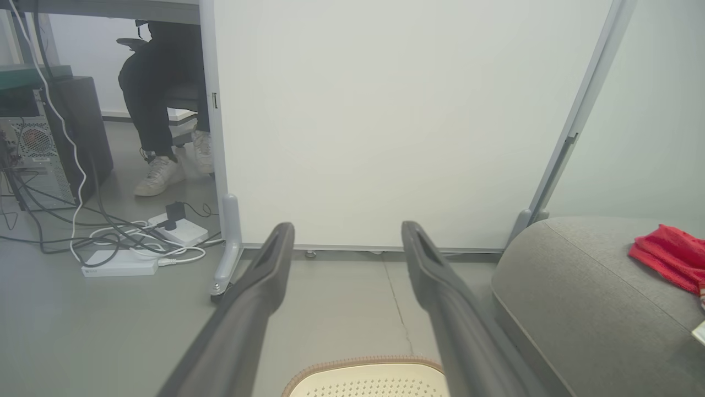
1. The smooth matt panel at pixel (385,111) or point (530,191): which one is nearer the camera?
smooth matt panel at pixel (385,111)
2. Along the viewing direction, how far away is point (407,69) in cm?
63.1
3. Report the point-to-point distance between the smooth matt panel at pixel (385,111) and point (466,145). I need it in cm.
25.5
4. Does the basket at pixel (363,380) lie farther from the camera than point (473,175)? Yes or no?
no
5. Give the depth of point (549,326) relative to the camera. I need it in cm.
50.2
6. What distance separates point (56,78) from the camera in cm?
92.2
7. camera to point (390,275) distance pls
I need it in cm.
83.3
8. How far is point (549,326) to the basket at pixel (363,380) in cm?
37.1
